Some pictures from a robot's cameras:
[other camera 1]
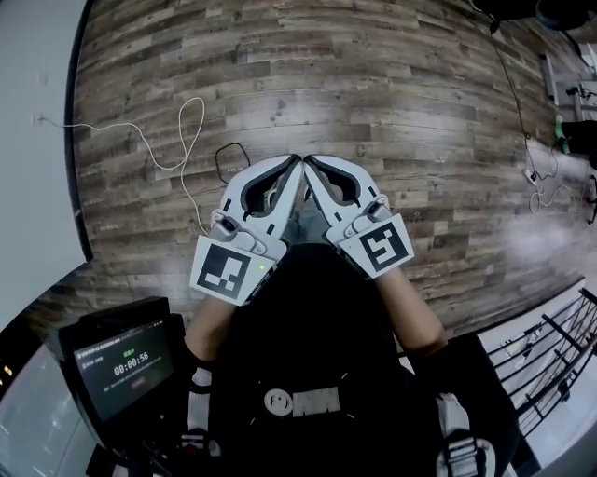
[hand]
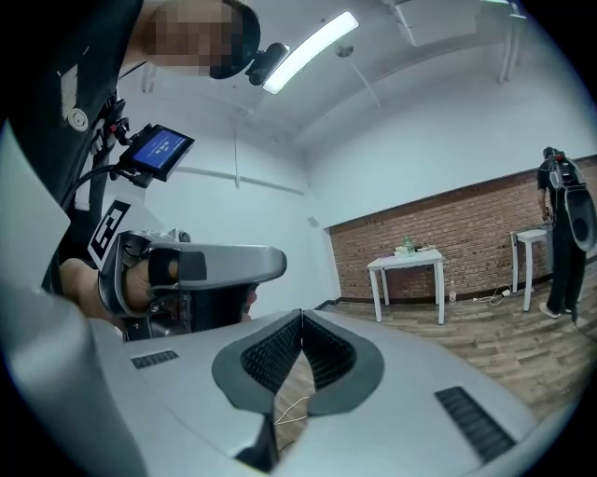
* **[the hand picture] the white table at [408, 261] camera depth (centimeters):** 126
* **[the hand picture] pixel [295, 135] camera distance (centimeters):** 230
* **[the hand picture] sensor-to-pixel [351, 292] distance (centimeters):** 237
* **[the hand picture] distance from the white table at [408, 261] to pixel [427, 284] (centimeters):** 77
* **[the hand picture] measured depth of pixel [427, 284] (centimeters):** 151
